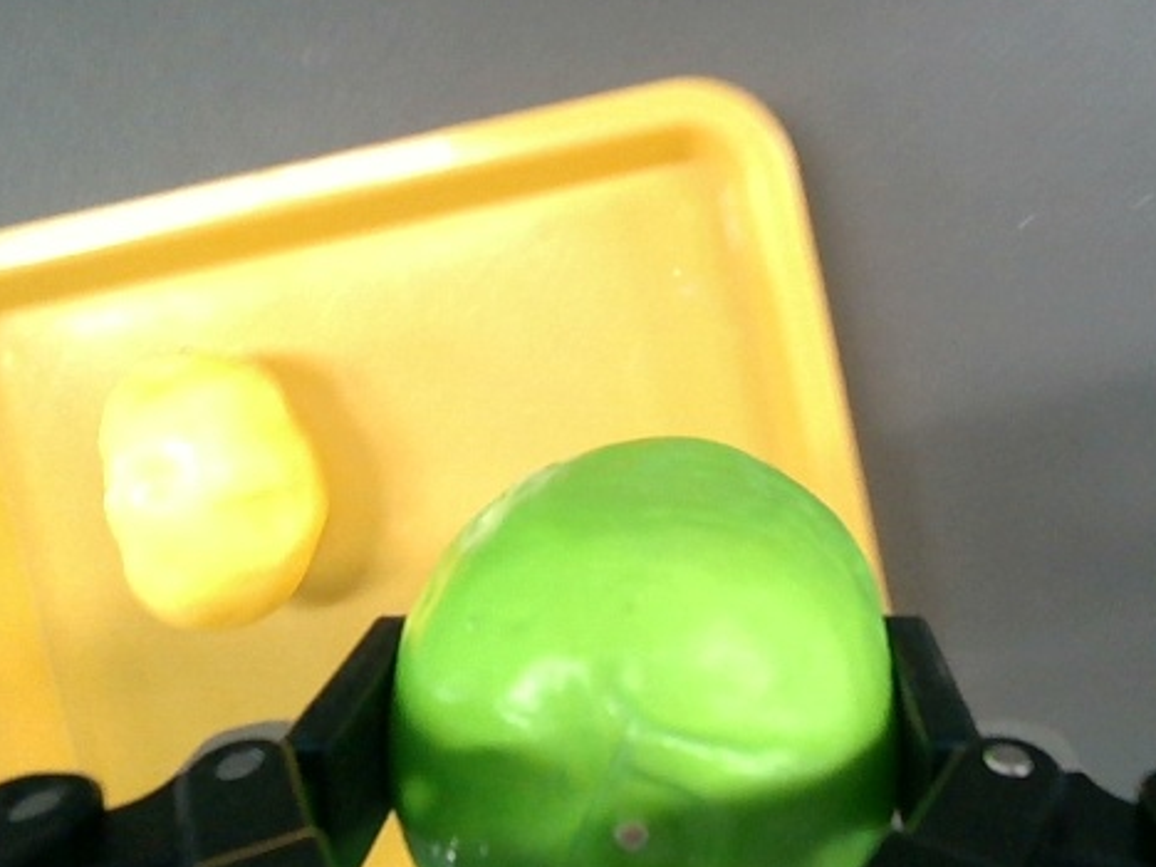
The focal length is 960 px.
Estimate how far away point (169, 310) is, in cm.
34.8
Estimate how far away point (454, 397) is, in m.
0.350
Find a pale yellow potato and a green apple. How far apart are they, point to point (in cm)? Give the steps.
Pale yellow potato: at (211, 471), depth: about 28.9 cm
Green apple: at (642, 709), depth: about 11.8 cm
Gap in the image plane: about 14.0 cm
Depth gap = 28.9 - 11.8 = 17.1 cm
Distance = sqrt(gap in the image plane^2 + depth gap^2) = sqrt(14.0^2 + 17.1^2) = 22.1 cm
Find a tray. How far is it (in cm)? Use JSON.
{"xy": [481, 300], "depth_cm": 34.9}
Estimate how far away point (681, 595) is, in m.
0.125
